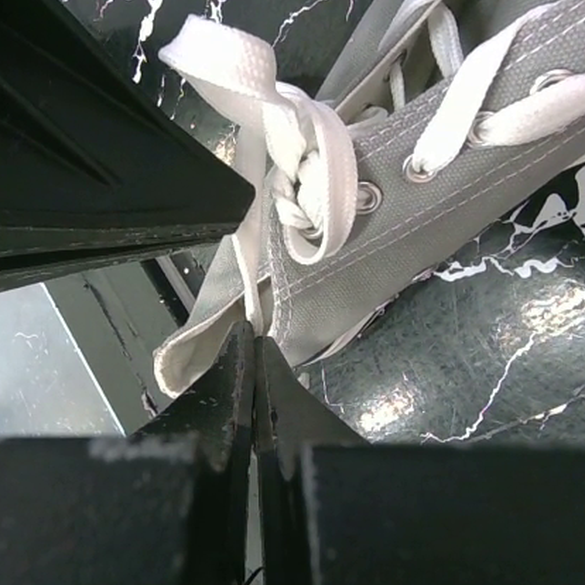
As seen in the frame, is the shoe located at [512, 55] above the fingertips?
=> yes
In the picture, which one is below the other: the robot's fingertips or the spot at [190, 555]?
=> the spot at [190, 555]
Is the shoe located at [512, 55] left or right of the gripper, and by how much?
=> right: 5.4 cm
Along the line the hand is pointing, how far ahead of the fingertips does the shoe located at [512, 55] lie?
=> 2.6 cm
